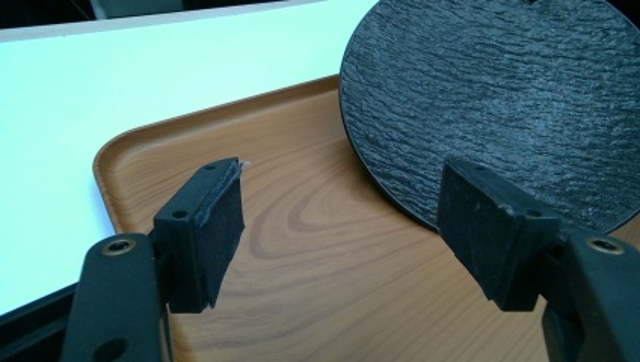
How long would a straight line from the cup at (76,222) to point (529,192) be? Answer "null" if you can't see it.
null
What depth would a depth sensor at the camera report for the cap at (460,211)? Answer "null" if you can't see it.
null
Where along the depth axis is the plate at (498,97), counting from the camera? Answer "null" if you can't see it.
22.6 cm.
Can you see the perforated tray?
No.
